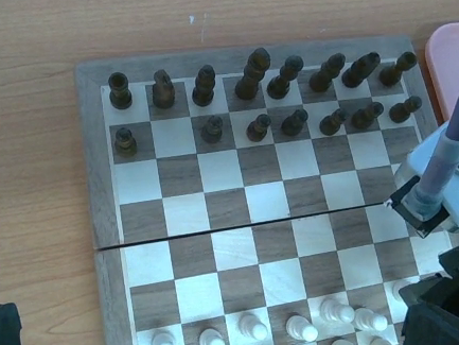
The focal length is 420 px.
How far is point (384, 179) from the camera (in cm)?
32.7
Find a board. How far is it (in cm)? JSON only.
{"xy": [211, 233], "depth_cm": 30.0}
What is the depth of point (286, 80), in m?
0.309
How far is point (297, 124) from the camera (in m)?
0.311
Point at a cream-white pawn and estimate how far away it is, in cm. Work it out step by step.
Pixel: (299, 327)
Edges: (290, 320), (313, 340)
Span in the image = √((313 − 290)² + (340 − 320)²) = 30 px
True span ≈ 2.0 cm
Depth = focal length × true span ÷ span in the image = 420 × 2.0 ÷ 30 = 28.0 cm
